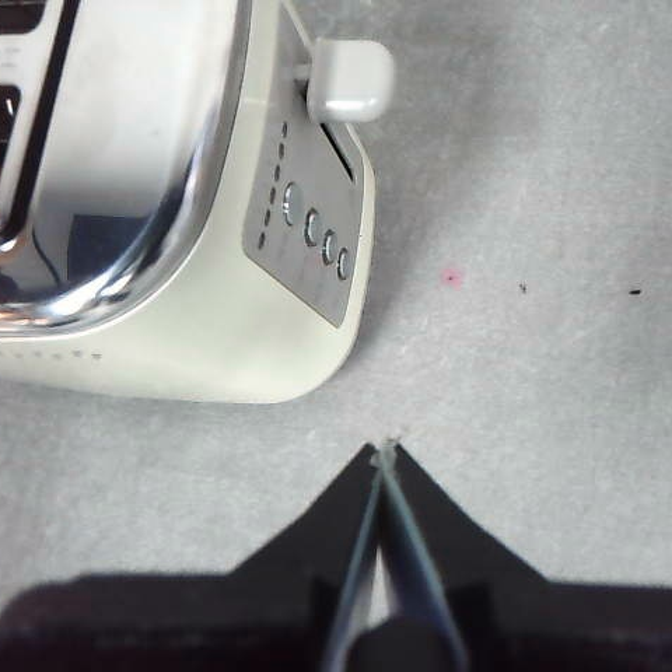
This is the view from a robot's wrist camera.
With the gripper opened to 4 cm, will the lever near [352, 79] fit between the fingers? Write 1 for yes and 0 for no. 1
Depth of the lever near [352, 79] from the viewer, in centimetres? Use a full sentence. The lever near [352, 79] appears at a camera distance of 21.2 cm.
